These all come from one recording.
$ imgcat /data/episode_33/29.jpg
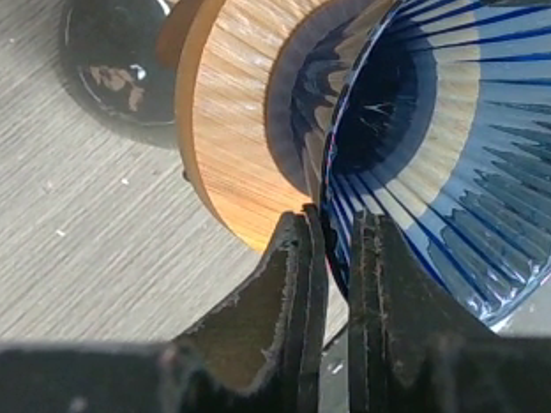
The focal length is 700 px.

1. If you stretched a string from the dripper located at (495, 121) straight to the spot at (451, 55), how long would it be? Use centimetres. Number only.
2.5
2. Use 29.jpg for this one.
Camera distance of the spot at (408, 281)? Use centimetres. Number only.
10.0
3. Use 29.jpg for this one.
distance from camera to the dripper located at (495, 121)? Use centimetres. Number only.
19.5
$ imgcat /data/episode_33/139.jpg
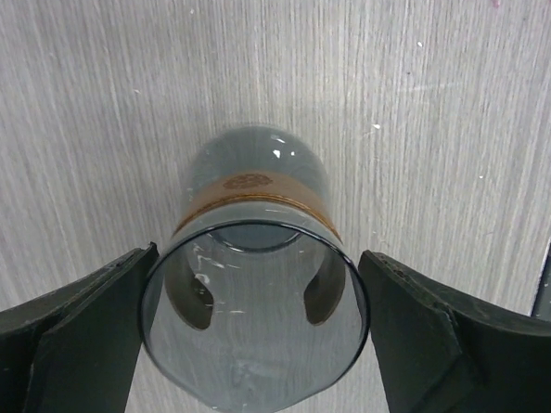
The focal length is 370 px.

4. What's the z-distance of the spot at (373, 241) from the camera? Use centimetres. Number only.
24.7
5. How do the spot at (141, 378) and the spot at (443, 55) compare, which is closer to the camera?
spot at (443, 55)
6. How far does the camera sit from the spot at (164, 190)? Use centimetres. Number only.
22.8
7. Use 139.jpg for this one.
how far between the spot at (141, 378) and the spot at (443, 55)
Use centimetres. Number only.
30.7
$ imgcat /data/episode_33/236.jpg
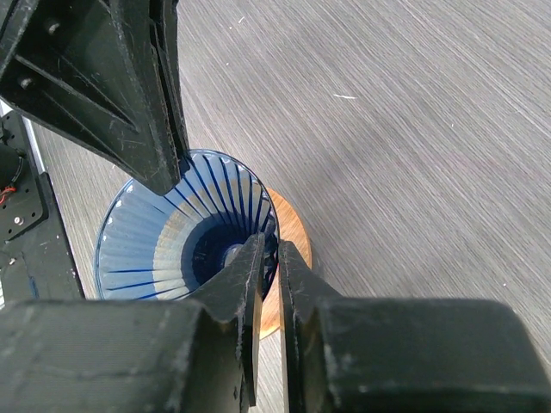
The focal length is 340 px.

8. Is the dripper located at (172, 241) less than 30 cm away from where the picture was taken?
Yes
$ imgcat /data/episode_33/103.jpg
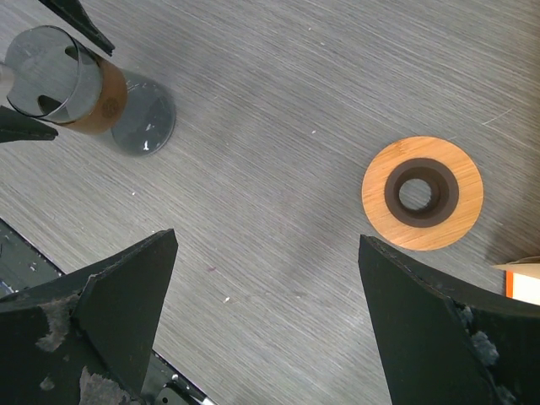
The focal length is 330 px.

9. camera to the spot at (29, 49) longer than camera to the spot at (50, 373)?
Yes
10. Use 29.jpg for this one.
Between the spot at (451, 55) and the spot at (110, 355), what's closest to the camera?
spot at (110, 355)
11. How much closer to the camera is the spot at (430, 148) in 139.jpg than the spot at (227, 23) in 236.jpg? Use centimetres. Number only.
21.3
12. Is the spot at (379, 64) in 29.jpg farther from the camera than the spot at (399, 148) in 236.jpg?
No
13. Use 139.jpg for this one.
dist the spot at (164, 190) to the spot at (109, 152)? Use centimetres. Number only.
3.9
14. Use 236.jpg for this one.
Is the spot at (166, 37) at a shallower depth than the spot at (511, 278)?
Yes
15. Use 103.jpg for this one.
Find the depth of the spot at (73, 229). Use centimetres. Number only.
38.7
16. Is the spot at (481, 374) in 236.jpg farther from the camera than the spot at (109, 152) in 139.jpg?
No
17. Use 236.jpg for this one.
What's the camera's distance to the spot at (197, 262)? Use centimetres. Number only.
20.6
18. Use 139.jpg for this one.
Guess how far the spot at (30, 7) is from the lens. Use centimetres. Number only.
19.1
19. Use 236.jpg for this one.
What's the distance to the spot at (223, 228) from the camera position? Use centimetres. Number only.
20.0
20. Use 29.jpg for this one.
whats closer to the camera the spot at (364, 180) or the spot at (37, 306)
spot at (364, 180)
